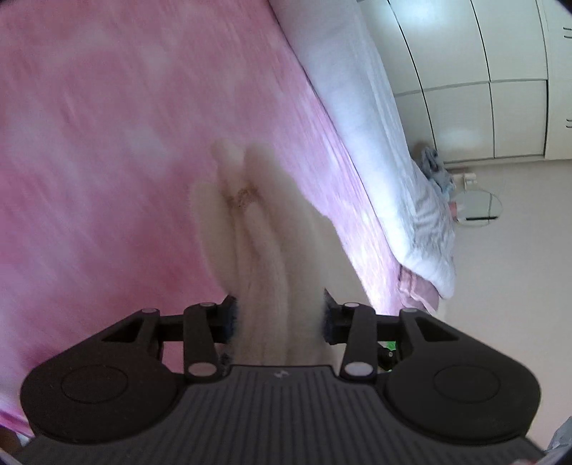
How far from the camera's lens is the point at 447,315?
1574mm

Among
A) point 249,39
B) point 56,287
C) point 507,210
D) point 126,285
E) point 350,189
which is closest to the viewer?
point 56,287

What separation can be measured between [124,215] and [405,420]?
0.892 ft

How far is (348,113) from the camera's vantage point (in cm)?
64.2

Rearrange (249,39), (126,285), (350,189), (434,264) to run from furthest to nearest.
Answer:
(434,264), (350,189), (249,39), (126,285)

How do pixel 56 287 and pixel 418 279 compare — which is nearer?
pixel 56 287

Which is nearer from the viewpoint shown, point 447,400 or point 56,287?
point 447,400

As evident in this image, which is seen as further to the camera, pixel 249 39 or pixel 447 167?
pixel 447 167

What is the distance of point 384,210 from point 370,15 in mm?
1433

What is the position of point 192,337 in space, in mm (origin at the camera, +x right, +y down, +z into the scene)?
(-27, 33, 77)

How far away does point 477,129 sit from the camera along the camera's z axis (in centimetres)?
171.2

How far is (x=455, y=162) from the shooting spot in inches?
81.75

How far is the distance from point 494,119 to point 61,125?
101.55 inches

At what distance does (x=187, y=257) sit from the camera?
304 mm

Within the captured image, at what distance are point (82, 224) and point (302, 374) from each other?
234 mm

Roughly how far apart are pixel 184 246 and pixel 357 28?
69.4cm

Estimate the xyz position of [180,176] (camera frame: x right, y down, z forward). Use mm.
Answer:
(-116, -65, 295)

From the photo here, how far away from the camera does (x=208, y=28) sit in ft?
0.988

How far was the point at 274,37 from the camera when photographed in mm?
460

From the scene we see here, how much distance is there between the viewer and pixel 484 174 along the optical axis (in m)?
1.952

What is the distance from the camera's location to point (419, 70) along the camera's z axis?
151.8cm

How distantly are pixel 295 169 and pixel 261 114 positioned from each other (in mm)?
133

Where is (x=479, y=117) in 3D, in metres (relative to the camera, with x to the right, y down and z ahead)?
(1.651, -0.946, 1.618)
